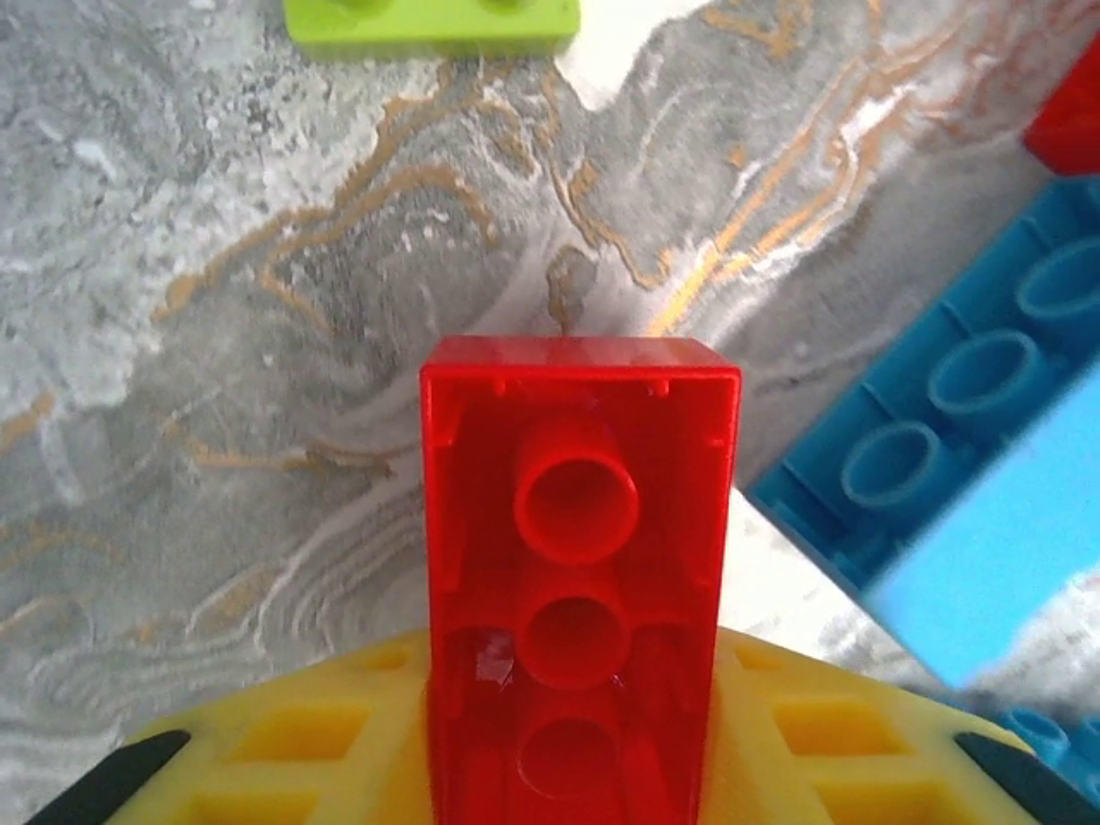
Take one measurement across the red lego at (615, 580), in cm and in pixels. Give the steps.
Actual span ~ 3.1 cm
Endpoints: (430, 580), (719, 580)
Span in the image = 719 - 430 = 289 px
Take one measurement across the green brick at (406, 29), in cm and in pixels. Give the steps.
Actual span ~ 3.1 cm
Endpoints: (287, 29), (578, 29)
Span in the image = 578 - 287 = 291 px
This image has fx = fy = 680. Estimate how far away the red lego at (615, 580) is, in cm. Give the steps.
Depth = focal length * actual span / span in the image = 680 * 3.1 / 289 = 7.3 cm
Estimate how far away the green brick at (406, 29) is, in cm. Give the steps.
Depth = focal length * actual span / span in the image = 680 * 3.1 / 291 = 7.2 cm
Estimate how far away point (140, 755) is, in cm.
5.9
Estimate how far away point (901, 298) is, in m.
0.097
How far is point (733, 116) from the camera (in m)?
0.088
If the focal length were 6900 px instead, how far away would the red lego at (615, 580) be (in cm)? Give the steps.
Depth = focal length * actual span / span in the image = 6900 * 3.1 / 289 = 74.0 cm
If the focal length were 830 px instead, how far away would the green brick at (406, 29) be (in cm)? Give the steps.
Depth = focal length * actual span / span in the image = 830 * 3.1 / 291 = 8.8 cm
